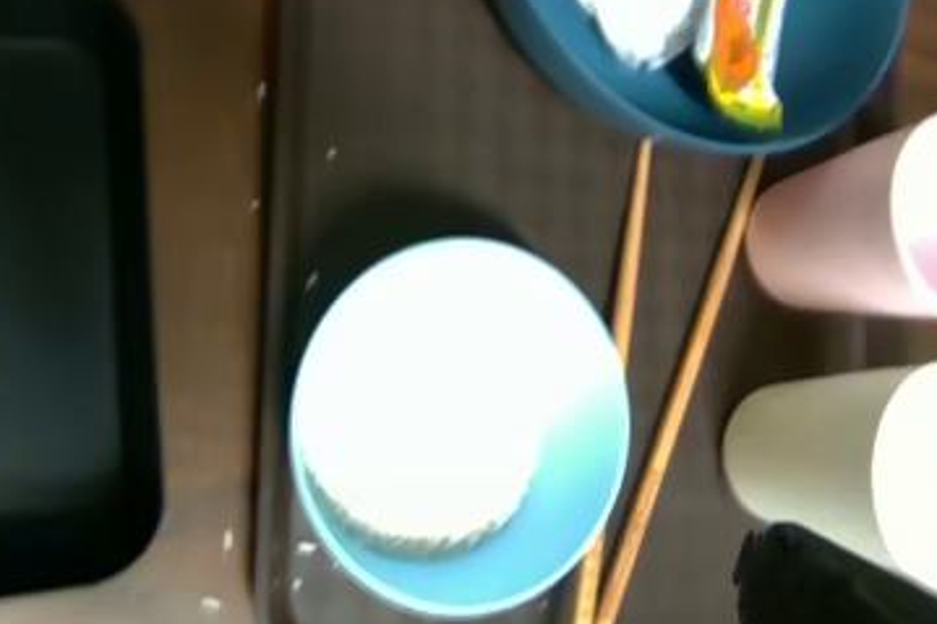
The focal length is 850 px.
- The gripper won't move. Which way, right or left in this image, does the brown tray seen at 434,147 have to travel to get in line with it?
- Left.
- Assess: does a 0.1 meters forward motion of the gripper take the fingertips past the pale whitish cup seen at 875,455?
- No.
- If the brown tray seen at 434,147 had to go to where the pale whitish cup seen at 875,455 is, what would the move be in the camera's left/right, up/down and forward/back directions? Roughly is fine.
- Right by 0.14 meters, down by 0.11 meters and back by 0.06 meters.
